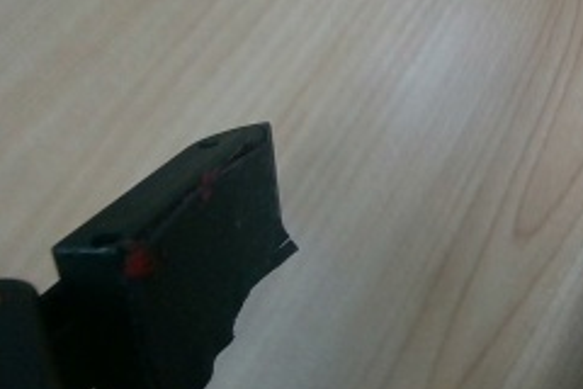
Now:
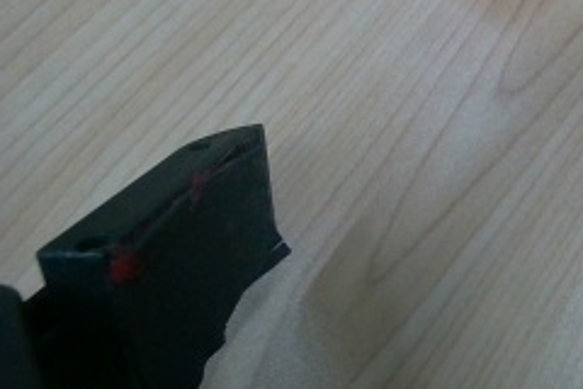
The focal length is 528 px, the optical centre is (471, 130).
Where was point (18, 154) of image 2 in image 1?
hidden
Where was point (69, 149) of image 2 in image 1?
hidden
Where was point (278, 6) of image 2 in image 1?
[306, 154]
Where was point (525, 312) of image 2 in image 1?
out of view
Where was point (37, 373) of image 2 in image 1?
on the gripper
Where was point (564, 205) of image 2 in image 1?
[582, 344]
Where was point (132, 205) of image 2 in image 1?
on the gripper
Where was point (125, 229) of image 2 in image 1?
on the gripper
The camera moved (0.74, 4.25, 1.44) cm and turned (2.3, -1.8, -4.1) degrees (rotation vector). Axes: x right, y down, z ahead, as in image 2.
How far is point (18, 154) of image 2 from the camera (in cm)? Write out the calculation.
In image 1: hidden, so can't triangulate
Depth ≈ 12.2 cm
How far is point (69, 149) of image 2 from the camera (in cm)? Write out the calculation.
In image 1: hidden, so can't triangulate
Depth ≈ 12.2 cm
